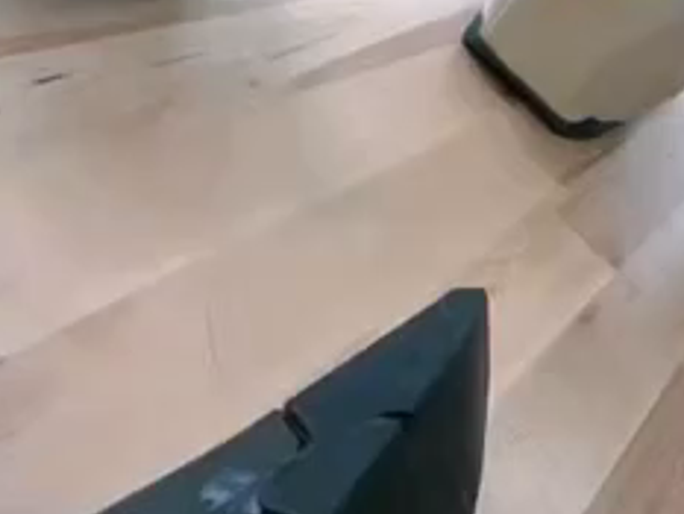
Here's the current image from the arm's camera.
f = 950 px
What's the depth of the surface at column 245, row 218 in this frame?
30.9 centimetres.
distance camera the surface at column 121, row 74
32.7 centimetres.
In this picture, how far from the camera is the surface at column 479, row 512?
27.3 centimetres.
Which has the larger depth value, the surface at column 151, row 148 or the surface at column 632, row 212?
The surface at column 632, row 212.
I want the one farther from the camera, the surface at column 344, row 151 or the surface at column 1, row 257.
The surface at column 344, row 151.
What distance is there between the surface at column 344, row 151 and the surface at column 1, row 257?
12.9 centimetres.
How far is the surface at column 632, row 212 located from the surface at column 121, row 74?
22.7 centimetres.
